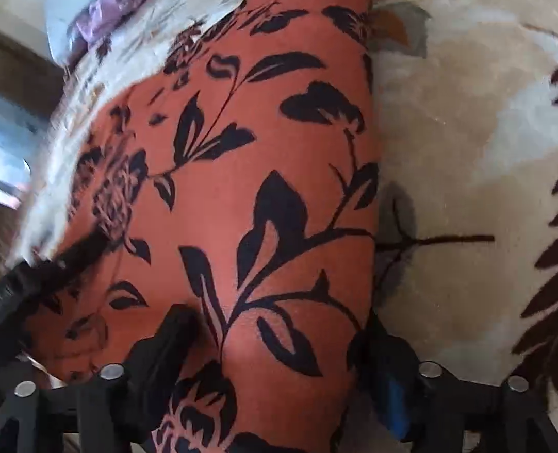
Compared with the spot at pixel <224, 26>, is the spot at pixel <7, 151> closer to the camera? True or false?
false
Give the 3D distance separating the spot at pixel <263, 120> and the spot at pixel <7, 151>.
~1.197m
Next: depth of the spot at pixel <263, 120> minus depth of the spot at pixel <510, 399>.
~0.050m
What's the depth to the spot at pixel <251, 330>?
~0.084m
I need to know if the spot at pixel <317, 452> is closer than 0.049m to the camera. True or false?
false
Find the distance between the spot at pixel <501, 297> and the camera.
~0.091m
